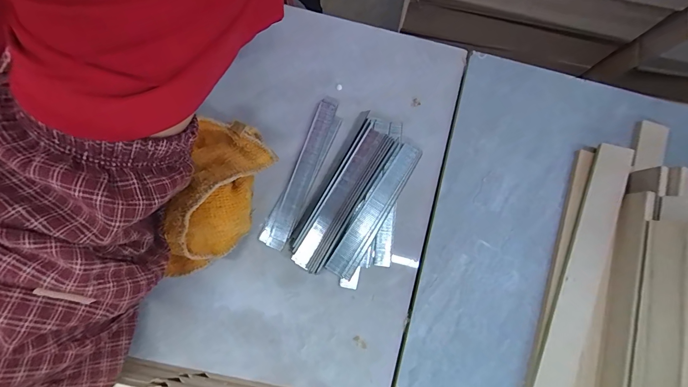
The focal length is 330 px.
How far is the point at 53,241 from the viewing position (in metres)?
0.153

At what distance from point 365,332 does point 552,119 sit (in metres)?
0.222

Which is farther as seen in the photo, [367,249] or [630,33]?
[630,33]

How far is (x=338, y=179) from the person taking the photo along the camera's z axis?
0.253 m

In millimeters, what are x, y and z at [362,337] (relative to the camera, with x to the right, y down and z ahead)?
(14, 107, 247)

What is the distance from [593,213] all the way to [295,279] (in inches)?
9.15

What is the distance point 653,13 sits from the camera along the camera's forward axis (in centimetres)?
37.4

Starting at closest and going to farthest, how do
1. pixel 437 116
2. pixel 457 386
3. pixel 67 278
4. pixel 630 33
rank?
pixel 67 278, pixel 457 386, pixel 437 116, pixel 630 33

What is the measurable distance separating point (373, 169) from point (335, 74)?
0.091 metres

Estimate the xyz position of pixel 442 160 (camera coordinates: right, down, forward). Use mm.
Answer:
(79, -26, 267)

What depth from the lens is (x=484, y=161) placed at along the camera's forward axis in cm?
26.6

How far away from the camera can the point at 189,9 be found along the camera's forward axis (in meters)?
0.135

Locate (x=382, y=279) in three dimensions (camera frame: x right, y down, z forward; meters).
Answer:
(0.030, 0.066, 0.257)

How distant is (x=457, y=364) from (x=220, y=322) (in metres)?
0.177

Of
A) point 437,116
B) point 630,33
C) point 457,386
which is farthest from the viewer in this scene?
point 630,33

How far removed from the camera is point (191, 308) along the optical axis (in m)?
0.253

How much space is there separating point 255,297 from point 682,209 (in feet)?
0.971

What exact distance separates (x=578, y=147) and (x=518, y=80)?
0.071m

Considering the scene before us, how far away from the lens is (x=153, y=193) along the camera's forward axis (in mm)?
173

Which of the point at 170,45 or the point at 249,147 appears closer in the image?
the point at 170,45

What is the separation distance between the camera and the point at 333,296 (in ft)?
0.824

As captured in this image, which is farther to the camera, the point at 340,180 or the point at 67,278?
the point at 340,180

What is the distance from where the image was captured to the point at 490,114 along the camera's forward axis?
270mm
